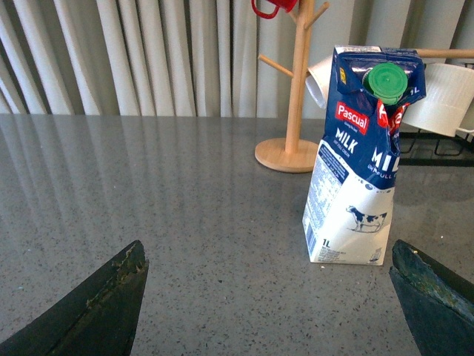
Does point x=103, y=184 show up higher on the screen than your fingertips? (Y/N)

Y.

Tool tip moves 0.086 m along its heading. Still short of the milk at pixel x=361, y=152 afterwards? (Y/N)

Y.

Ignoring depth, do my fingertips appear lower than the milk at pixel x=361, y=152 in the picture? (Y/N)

Y.

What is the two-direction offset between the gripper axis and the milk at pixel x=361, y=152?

Right: 3.6 in and down: 1.2 in.

